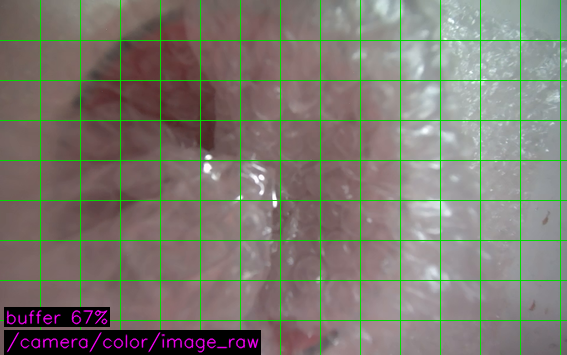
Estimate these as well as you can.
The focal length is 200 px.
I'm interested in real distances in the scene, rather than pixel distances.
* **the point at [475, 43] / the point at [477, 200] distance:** 11 centimetres
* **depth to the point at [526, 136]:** 15 centimetres
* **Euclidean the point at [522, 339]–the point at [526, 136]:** 15 centimetres
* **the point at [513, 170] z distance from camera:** 15 centimetres
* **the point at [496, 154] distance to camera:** 15 centimetres
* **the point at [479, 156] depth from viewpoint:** 15 centimetres
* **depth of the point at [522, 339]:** 16 centimetres
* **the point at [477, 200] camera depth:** 15 centimetres
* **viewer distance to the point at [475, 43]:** 15 centimetres
